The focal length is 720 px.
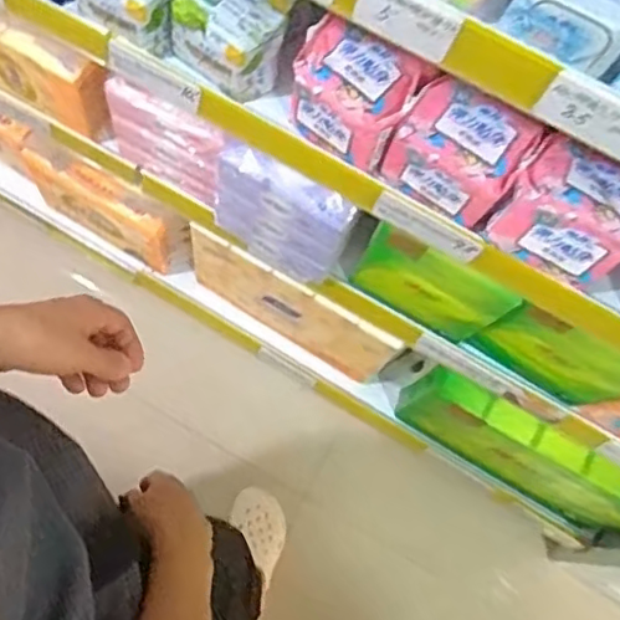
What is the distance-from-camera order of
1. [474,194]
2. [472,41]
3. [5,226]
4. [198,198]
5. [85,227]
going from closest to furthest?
[472,41] < [474,194] < [198,198] < [85,227] < [5,226]

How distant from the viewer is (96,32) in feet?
2.353

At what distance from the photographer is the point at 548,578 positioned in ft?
4.412

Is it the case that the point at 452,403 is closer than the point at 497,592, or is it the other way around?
the point at 452,403

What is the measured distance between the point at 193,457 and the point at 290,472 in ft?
0.596

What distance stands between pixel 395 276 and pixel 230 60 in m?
0.331

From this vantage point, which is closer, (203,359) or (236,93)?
(236,93)

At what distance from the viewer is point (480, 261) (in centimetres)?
71.7

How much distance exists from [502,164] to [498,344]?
0.322 metres

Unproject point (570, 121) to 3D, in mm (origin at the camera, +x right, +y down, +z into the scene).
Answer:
(171, -126, 486)

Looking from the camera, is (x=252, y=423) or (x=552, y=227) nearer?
(x=552, y=227)

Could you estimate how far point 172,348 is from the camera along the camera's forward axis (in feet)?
4.312

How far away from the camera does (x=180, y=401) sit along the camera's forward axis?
4.364 feet

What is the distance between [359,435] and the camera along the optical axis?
4.326ft

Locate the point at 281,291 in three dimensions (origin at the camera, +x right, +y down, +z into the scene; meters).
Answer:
(-0.046, -0.031, 1.099)

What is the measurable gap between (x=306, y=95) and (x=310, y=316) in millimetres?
498

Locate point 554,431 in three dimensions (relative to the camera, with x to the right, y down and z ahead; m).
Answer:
(0.317, 0.156, 0.999)

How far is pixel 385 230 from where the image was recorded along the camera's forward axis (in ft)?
2.526

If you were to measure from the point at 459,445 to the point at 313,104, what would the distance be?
2.223 ft

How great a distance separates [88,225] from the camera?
4.033ft

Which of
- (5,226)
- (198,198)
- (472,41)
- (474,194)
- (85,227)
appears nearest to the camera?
(472,41)

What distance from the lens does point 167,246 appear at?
122.4cm

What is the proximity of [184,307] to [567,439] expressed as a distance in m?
0.661
